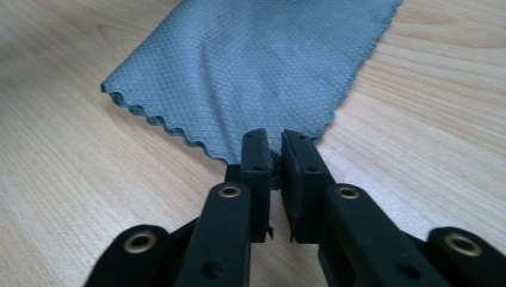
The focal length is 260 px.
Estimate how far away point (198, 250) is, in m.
0.050
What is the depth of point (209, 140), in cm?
10.6
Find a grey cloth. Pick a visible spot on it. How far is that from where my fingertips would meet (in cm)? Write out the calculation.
Where the fingertips would meet: at (273, 158), depth ≈ 11.2 cm
Grey cloth: at (245, 65), depth ≈ 13.4 cm
Ahead = object depth - fingertip depth = 13.4 - 11.2 = 2.2 cm
Right of the fingertips ≈ -1.3 cm
Down from the fingertips ≈ -4.7 cm
Total distance = sqrt(ahead^2 + right^2 + down^2) = sqrt(2.2^2 + (-1.3)^2 + (-4.7)^2) = 5.3 cm
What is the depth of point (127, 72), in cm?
12.8
